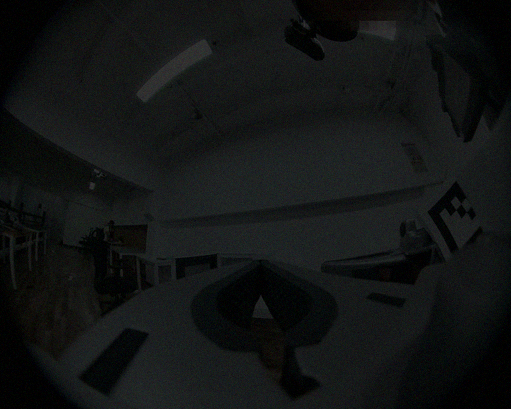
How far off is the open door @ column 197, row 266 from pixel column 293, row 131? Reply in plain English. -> Somewhere around 2.06 m.
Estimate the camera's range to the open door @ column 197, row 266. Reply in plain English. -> Its depth is about 0.69 m.
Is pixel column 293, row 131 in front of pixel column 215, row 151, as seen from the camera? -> yes
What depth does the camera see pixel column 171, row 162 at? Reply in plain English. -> It's about 2.47 m away.
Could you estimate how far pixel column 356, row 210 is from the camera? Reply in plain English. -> I'd say 1.26 m.
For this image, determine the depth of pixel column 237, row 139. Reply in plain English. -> Around 1.97 m.
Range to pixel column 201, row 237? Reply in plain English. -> Around 1.83 m.
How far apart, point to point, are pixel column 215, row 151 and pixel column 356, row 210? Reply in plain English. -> My estimate is 2.40 m.
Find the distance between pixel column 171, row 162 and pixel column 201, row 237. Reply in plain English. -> Approximately 2.04 m.
